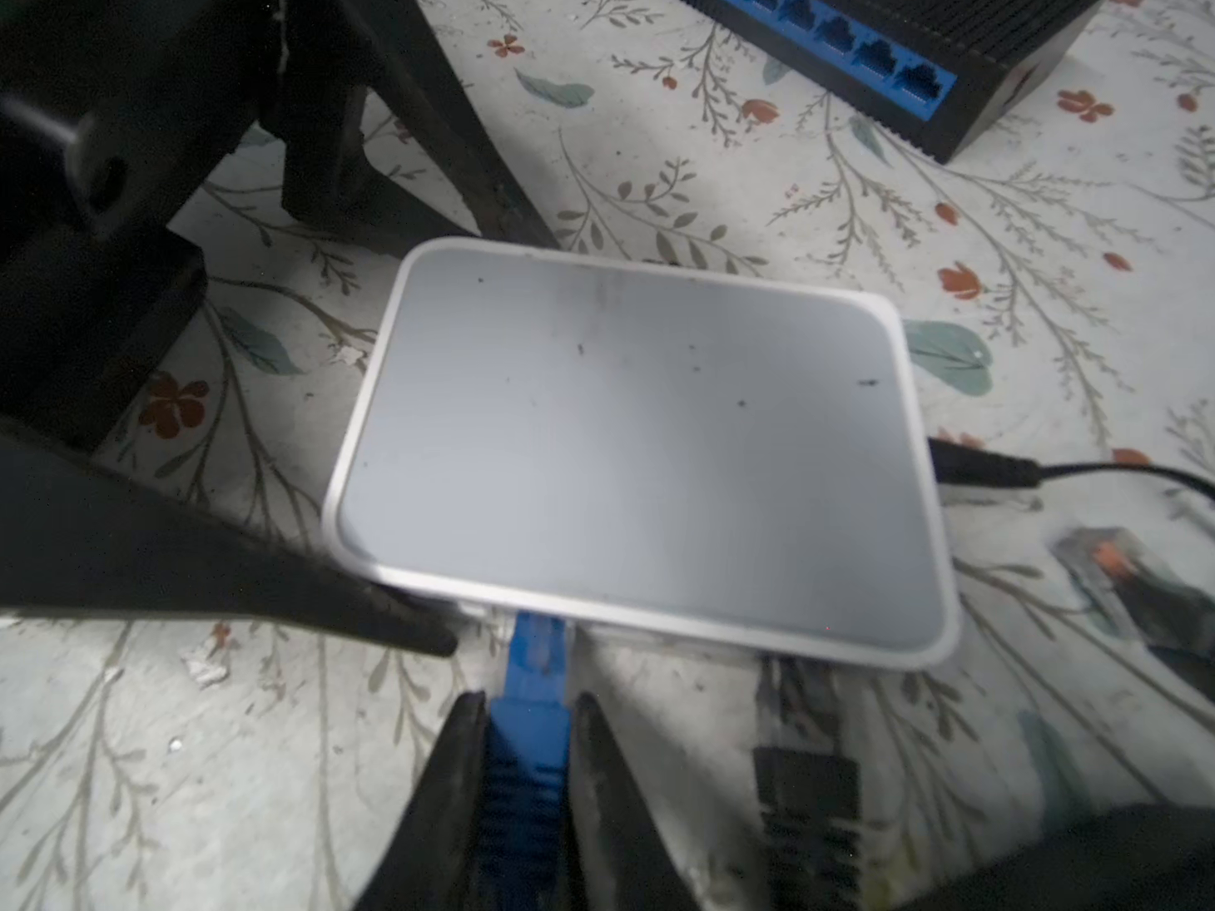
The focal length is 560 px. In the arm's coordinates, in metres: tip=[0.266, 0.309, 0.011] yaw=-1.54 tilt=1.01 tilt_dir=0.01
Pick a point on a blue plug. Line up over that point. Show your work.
Blue plug: at (533, 697)
Where the gripper would land: (522, 723)
Error right in the picture: about 0.001 m
Error up in the picture: about 0.003 m
Picture right, in the arm's axes = (cos(yaw), sin(yaw)) = (cos(-1.54), sin(-1.54)) = (0.031, -1.000)
Picture up, in the arm's axes = (-sin(yaw), cos(yaw)) = (1.000, 0.031)
Move = error right * picture right + error up * picture up = 0.001 * (0.031, -1.000) + 0.003 * (1.000, 0.031) = (0.003, -0.001) m
Target = tip + move = (0.266, 0.309) + (0.003, -0.001) = (0.269, 0.308) m
Distance to move = sqrt(0.003^2 + (-0.001)^2) = 0.003 m
Lined up already (within 0.02 m)? 0.003 < 0.02, so yes
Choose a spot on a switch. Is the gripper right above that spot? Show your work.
Switch: at (641, 444)
Where the gripper would land: (522, 723)
Error right in the picture: about 0.020 m
Error up in the picture: about 0.040 m
Picture right, in the arm's axes = (cos(yaw), sin(yaw)) = (cos(-1.54), sin(-1.54)) = (0.031, -1.000)
Picture up, in the arm's axes = (-sin(yaw), cos(yaw)) = (1.000, 0.031)
Move = error right * picture right + error up * picture up = 0.020 * (0.031, -1.000) + 0.040 * (1.000, 0.031) = (0.041, -0.019) m
Target = tip + move = (0.266, 0.309) + (0.041, -0.019) = (0.307, 0.290) m
Distance to move = sqrt(0.041^2 + (-0.019)^2) = 0.045 m
Lined up (within 0.02 m)? 0.045 >= 0.02, so no
